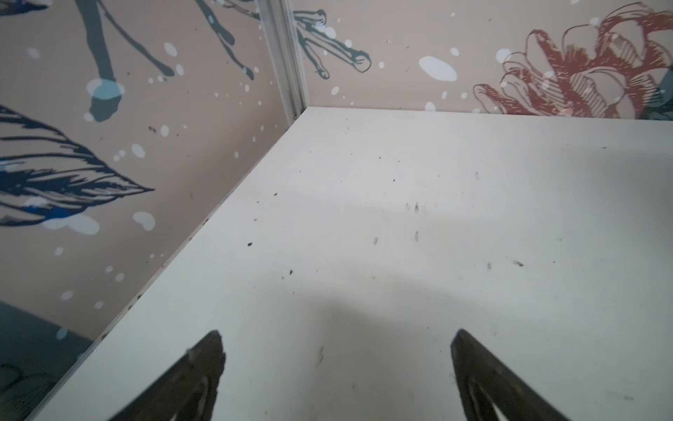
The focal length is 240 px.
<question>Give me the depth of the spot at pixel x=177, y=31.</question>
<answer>28.3 cm</answer>
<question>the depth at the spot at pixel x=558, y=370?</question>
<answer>15.1 cm</answer>
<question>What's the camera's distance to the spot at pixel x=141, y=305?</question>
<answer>22.0 cm</answer>
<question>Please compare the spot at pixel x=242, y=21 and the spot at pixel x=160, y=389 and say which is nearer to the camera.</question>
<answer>the spot at pixel x=160, y=389</answer>
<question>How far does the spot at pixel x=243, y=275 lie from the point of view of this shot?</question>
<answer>22.9 cm</answer>
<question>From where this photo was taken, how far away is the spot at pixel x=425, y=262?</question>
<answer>21.4 cm</answer>
